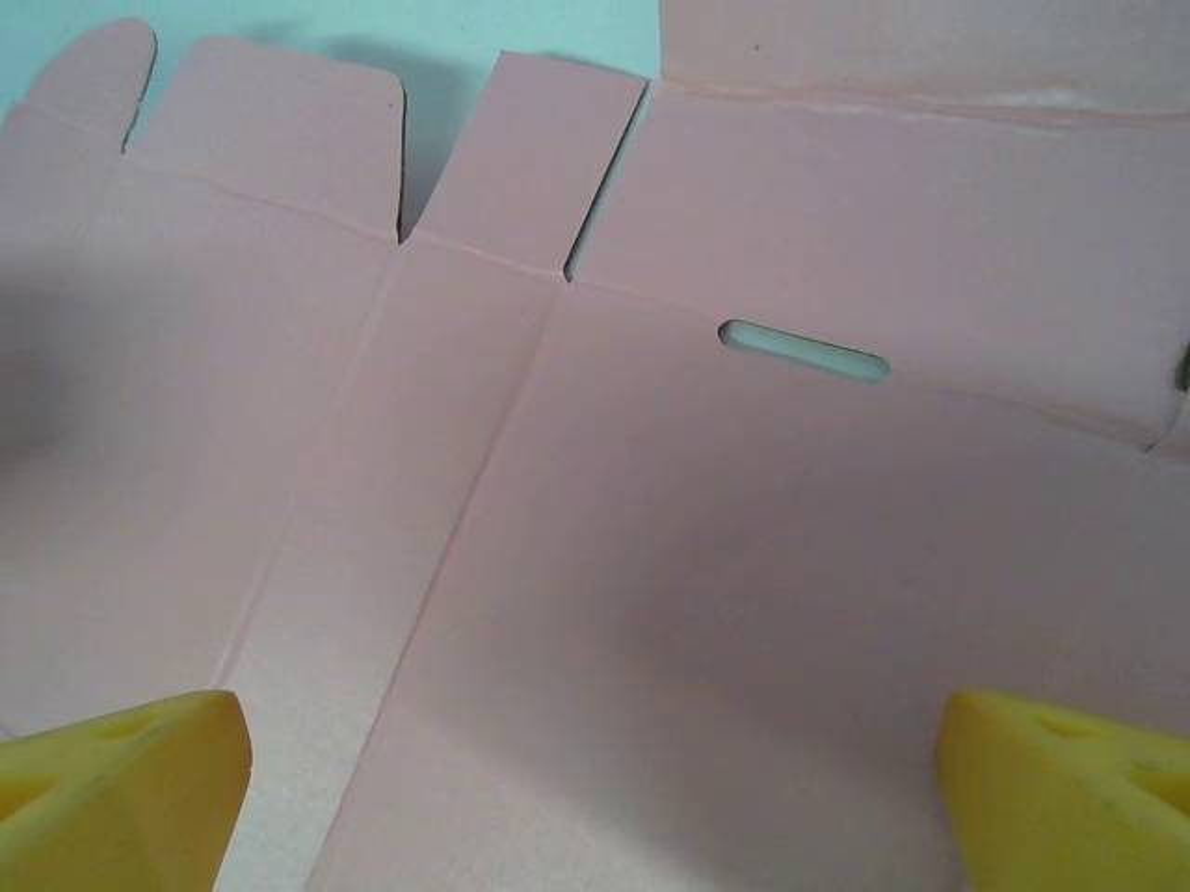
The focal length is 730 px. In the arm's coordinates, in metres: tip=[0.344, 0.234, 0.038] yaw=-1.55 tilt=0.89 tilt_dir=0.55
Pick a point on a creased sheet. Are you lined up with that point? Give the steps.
Creased sheet: pixel (707, 560)
Going straight down, the gripper lands at: (691, 707)
Offset right in the image ≈ 0.003 m
Offset up in the image ≈ 0.023 m
Image right, in the arm's axes = (cos(yaw), sin(yaw)) = (cos(-1.55), sin(-1.55)) = (0.021, -1.000)
Image up, in the arm's axes = (-sin(yaw), cos(yaw)) = (1.000, 0.021)
Move = offset right × image right + offset up × image up = 0.003 × (0.021, -1.000) + 0.023 × (1.000, 0.021) = (0.023, -0.003) m
Goal = tip + move = (0.344, 0.234) + (0.023, -0.003) = (0.367, 0.231) m
Length of the move = √(0.023² + (-0.003)²) = 0.023 m
Lined up (within 0.02 m)? 0.023 ≥ 0.02, so no
